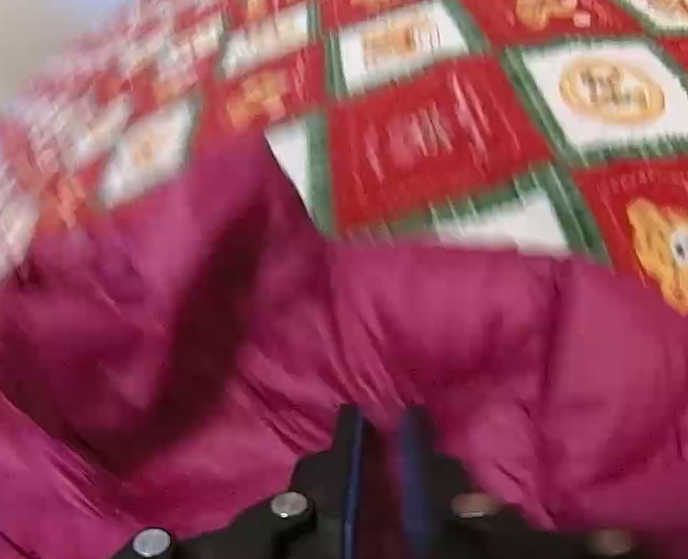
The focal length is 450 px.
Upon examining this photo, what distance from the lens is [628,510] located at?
0.082 m

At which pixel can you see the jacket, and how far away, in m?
(532, 362), 0.110 m

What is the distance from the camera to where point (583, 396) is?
9.6cm

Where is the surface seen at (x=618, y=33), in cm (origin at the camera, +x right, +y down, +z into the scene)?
(14.0, -13.3, 17.8)

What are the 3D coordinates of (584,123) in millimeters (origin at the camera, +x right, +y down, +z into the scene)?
(95, -65, 155)

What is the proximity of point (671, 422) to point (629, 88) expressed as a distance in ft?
0.483

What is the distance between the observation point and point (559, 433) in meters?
0.097

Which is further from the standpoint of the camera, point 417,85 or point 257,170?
point 417,85

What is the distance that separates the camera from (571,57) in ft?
0.584

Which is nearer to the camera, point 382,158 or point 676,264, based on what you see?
point 676,264

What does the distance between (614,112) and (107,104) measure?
1.440 feet

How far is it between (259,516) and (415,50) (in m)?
0.232

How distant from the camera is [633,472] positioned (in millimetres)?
87

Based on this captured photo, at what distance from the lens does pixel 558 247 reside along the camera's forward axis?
5.26 inches

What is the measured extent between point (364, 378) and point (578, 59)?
0.178 meters

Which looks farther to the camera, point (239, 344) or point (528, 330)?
point (239, 344)

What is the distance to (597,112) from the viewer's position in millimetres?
156

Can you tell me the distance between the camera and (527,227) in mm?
142
